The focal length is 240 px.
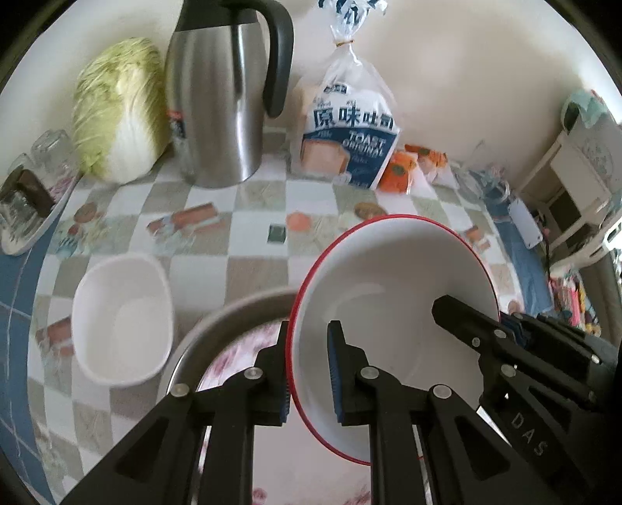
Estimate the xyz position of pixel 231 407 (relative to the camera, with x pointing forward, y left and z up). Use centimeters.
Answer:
(6.1, 2.4, -4.3)

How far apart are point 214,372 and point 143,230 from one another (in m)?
0.209

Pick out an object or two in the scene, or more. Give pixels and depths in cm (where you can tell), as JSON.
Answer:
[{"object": "whole steel jug", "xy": [222, 97], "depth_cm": 19.2}, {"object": "bench", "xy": [586, 175]}, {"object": "white bowl", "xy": [124, 315], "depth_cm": 19.6}, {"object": "toast bag", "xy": [350, 132], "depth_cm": 24.7}, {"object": "flowery dish", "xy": [241, 357], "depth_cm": 16.3}, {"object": "round metal basin", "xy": [233, 311], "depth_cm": 17.0}]

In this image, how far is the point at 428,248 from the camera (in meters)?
0.113

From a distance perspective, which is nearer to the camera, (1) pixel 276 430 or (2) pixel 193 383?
(2) pixel 193 383

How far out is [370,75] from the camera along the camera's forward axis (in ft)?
0.690

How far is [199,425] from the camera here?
61 millimetres

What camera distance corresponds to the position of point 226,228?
26.6cm

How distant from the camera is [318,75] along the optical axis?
8.45 inches

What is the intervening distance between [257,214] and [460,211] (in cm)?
35.6

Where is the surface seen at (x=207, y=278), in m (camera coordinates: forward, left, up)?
(0.235, 0.108, -0.012)

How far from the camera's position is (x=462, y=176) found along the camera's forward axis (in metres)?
0.390

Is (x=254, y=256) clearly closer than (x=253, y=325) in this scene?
No

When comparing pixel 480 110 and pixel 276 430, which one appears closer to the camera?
pixel 276 430

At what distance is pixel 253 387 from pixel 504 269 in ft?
1.492

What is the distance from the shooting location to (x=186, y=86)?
0.168 meters

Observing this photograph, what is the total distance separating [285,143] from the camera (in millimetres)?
359

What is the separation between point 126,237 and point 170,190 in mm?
90
